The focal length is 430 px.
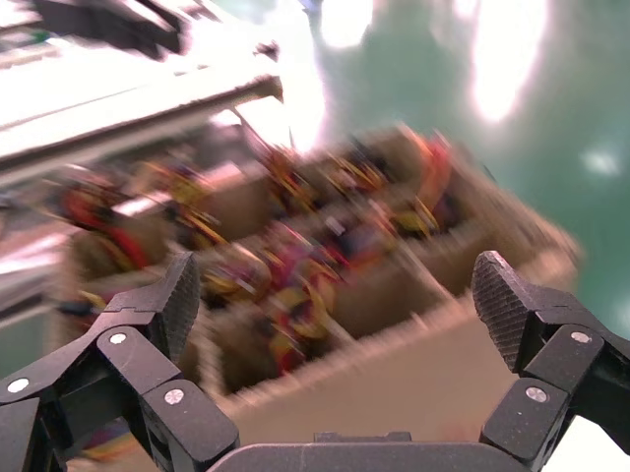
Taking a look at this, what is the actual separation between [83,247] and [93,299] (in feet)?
0.308

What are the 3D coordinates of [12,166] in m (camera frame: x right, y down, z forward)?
(-0.694, -0.159, 0.962)

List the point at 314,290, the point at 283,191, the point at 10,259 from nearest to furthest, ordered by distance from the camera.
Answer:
the point at 314,290
the point at 283,191
the point at 10,259

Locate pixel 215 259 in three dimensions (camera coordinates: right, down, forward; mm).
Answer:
(-94, 22, 400)

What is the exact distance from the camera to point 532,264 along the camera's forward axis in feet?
1.143

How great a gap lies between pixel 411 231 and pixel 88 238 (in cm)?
32.6

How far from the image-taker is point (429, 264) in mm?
380

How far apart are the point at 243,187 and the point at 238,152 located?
114.0 centimetres

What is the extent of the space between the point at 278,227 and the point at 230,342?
0.126 metres

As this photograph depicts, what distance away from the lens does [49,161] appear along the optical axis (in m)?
1.002

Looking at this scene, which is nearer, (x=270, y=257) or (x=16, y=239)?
(x=270, y=257)

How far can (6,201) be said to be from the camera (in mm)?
1536

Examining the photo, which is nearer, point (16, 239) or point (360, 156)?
point (360, 156)

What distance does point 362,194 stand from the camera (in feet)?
1.463

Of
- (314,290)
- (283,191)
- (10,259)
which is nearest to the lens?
(314,290)

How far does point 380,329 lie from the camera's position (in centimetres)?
41.3

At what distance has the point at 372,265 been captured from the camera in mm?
372

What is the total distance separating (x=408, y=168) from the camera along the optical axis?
506mm

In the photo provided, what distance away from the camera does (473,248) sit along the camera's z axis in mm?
393

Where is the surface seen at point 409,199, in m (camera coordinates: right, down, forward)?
(0.094, -0.037, 0.436)

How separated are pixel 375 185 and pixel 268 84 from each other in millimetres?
692

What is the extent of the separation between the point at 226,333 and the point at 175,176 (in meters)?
0.181

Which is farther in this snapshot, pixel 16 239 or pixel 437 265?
pixel 16 239
